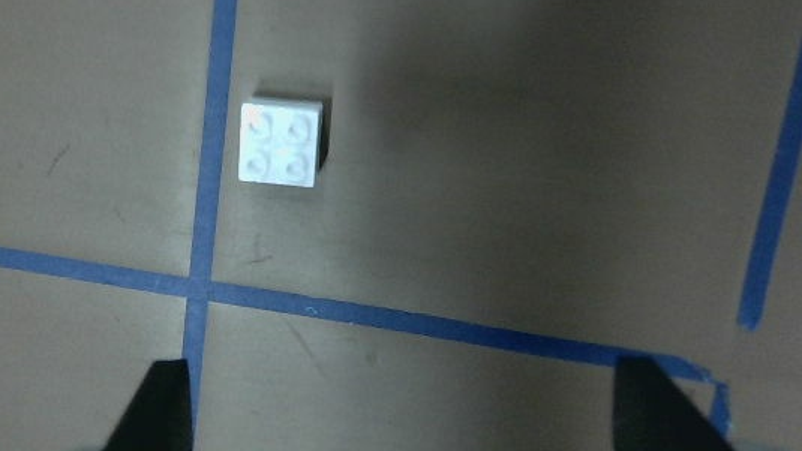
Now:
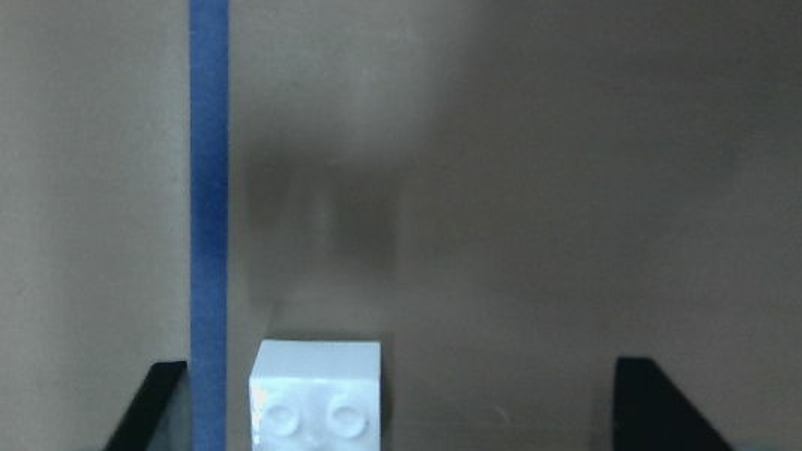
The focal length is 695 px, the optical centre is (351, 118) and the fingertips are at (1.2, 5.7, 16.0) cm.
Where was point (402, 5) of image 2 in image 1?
out of view
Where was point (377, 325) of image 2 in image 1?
[321, 93]
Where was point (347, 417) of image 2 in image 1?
[297, 132]
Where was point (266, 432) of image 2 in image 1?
[248, 139]
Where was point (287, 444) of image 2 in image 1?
[260, 148]
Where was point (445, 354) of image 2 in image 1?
[362, 114]
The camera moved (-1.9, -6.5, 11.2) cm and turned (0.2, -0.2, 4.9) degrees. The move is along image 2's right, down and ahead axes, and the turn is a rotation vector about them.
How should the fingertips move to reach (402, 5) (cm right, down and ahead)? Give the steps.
Match in image 1: out of view, so can't triangulate
Estimated depth ≈ 17.1 cm
Right of the camera = (x - centre x) * depth / focal length = (402 - 351) * 17.1 / 695 = 1.3 cm
Down from the camera = (y - centre y) * depth / focal length = (5 - 118) * 17.1 / 695 = -2.8 cm
From the fingertips = (right, down, depth) - fingertips = (1.3, -2.8, 17.1) - (1.2, 5.7, 16.0) = (0.1, -8.5, 1.1) cm
Between the fingers? no
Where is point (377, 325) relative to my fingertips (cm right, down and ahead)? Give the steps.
Match in image 1: (321, 93)
Lens distortion: small
With the camera's turn undone = (321, 93) rotated by (-0.2, 0.2, -4.9) degrees = (322, 98)
Shift in y = 98 - 325 = -227 px
Pixels from centre = 98 - 118 = -20 px
Depth = (focal length * move down - pixels from centre * move ahead) / shift = (695 * (-6.5) - (-20) * 11.2) / (-227) = (-4517.5 - (-224)) / (-227) = -4293.5 / (-227) = 18.9 cm
Right of the camera = (x - centre x) * depth / focal length = (377 - 351) * 18.9 / 695 = 0.7 cm
Down from the camera = (y - centre y) * depth / focal length = (325 - 118) * 18.9 / 695 = 5.6 cm
From the fingertips = (right, down, depth) - fingertips = (0.7, 5.6, 18.9) - (1.2, 5.7, 16.0) = (-0.5, -0.1, 2.9) cm
Between the fingers? no
